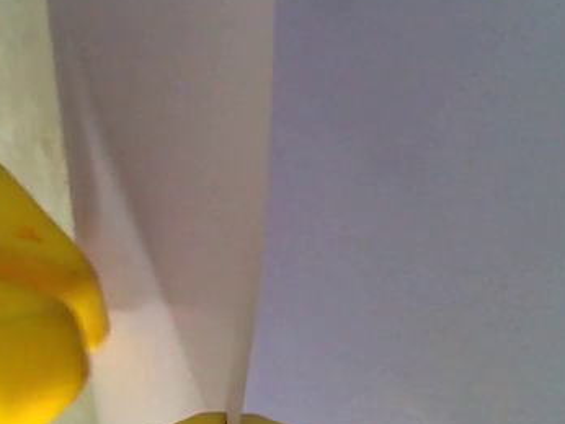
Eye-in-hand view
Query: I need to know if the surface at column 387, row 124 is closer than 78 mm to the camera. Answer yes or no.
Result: no
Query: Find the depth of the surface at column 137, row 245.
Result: The depth is 6.6 in.
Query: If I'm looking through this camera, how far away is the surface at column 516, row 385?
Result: The surface at column 516, row 385 sits about 3.6 in away.
